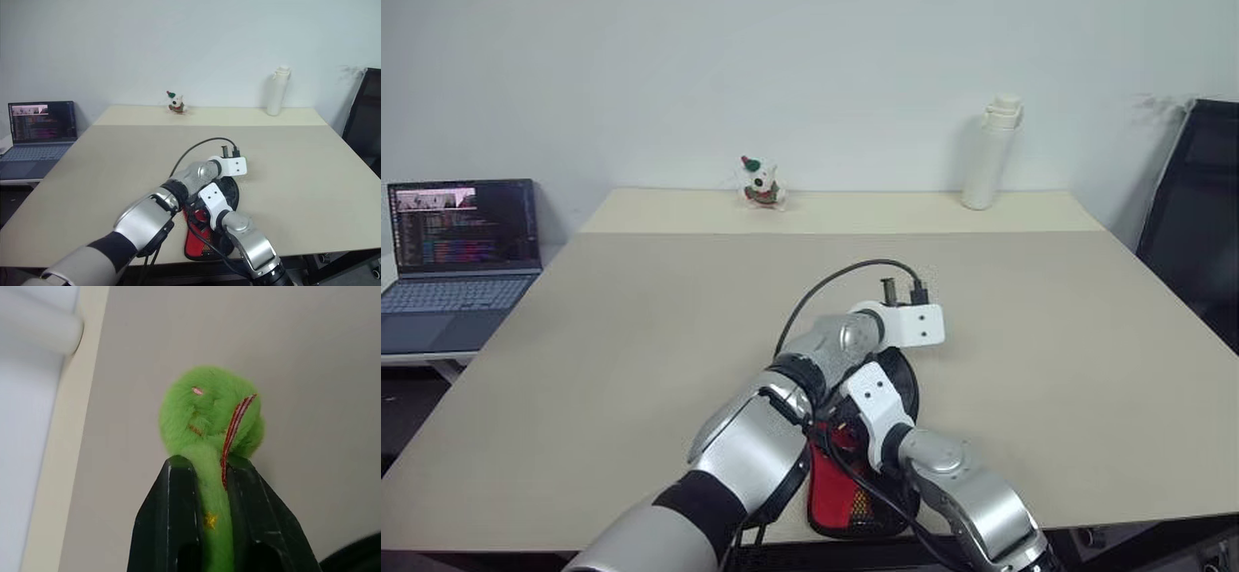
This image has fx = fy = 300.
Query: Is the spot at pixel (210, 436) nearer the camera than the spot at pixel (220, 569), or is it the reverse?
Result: The spot at pixel (220, 569).
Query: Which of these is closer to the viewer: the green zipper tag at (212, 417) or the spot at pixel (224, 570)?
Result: The spot at pixel (224, 570).
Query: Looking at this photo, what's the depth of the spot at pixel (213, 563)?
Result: 6.2 cm.
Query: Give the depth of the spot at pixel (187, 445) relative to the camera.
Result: 9.4 cm.
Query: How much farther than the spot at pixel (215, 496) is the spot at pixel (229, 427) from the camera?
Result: 2.3 cm.
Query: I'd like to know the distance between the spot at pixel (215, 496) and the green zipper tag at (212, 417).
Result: 3.3 cm.
